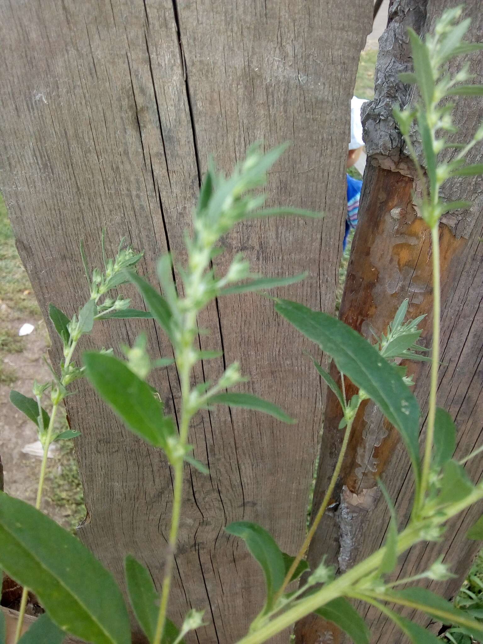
Depth estimate for the white hat, please.
A: 2.3 metres
B: 3.6 metres
Answer:
A: 2.3 metres
Depth reading at the person in background?
A: 2.2 metres
B: 1.1 metres
Answer:
A: 2.2 metres
